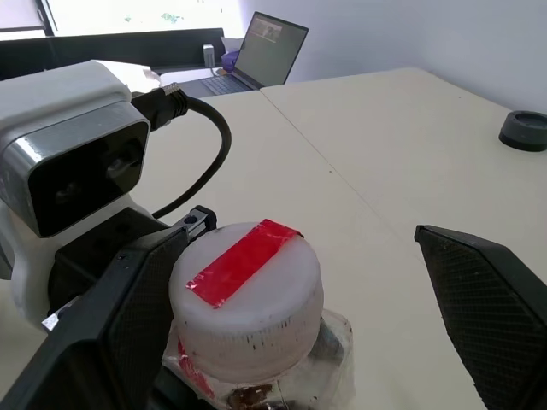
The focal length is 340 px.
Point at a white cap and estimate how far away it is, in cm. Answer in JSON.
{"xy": [248, 341], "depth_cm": 7.6}
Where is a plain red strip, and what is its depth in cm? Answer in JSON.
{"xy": [219, 281], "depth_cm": 8.5}
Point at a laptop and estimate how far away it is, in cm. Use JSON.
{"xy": [274, 40], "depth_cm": 92.1}
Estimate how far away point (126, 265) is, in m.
0.072
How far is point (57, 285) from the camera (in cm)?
12.7
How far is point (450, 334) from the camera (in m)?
0.084
